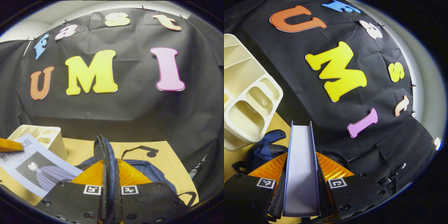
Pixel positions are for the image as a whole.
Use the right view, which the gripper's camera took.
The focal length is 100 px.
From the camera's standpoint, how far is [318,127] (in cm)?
64.4

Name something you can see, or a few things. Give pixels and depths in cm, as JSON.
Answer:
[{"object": "book", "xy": [301, 174], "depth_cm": 8.2}]

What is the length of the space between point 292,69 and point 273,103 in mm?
299

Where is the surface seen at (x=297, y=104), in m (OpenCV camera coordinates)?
(-0.218, -0.050, 0.526)

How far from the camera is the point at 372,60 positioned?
0.576 meters

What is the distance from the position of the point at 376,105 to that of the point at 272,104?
0.680 meters

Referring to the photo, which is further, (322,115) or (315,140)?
(315,140)

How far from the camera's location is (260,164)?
18.4cm

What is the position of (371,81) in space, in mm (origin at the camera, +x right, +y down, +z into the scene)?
(265, -236, 647)

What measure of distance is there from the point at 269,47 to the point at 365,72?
0.590 meters

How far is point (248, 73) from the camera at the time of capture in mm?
194

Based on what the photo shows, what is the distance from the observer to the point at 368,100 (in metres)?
0.685

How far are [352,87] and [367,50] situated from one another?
0.336 metres

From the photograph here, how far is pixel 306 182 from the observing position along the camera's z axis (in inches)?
2.93

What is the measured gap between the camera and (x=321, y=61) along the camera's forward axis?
46.7cm

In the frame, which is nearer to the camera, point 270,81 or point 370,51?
point 270,81

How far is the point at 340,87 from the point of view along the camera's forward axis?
0.586 m

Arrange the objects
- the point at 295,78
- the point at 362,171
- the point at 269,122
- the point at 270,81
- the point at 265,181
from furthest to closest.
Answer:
the point at 362,171
the point at 295,78
the point at 270,81
the point at 269,122
the point at 265,181
